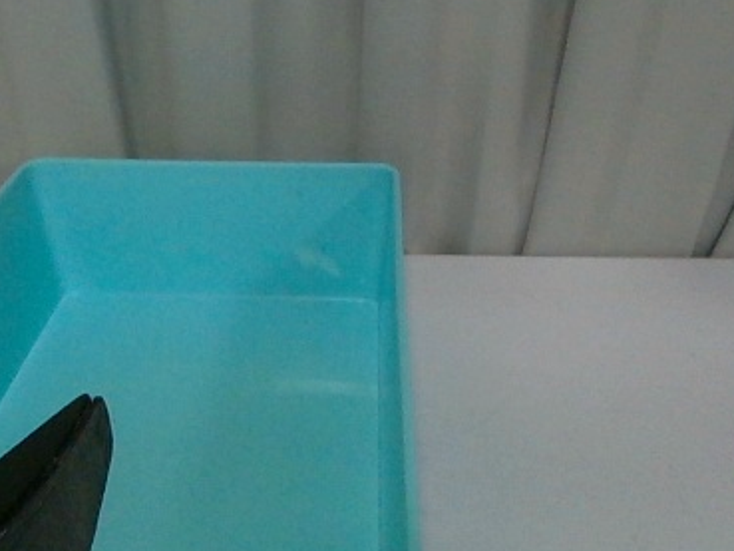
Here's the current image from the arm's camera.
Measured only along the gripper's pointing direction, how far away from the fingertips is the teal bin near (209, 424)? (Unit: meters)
0.255 m from the fingertips.
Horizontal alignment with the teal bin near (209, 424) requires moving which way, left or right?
Left, that's it.
